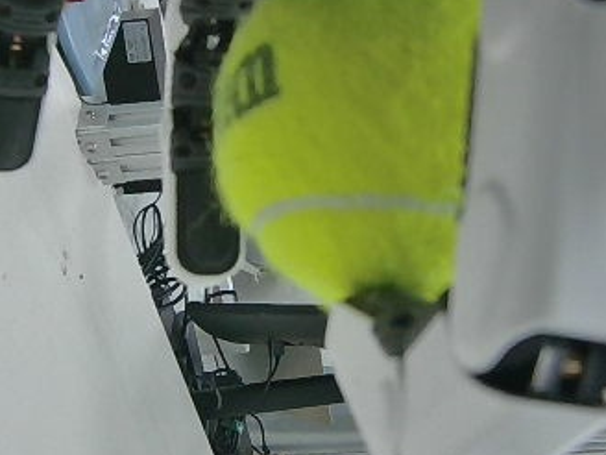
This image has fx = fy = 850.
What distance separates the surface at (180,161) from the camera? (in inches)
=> Its depth is about 7.8 inches.
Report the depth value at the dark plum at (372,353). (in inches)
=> I don't see a dark plum.
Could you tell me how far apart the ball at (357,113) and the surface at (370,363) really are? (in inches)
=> Around 1.3 inches, point to point.
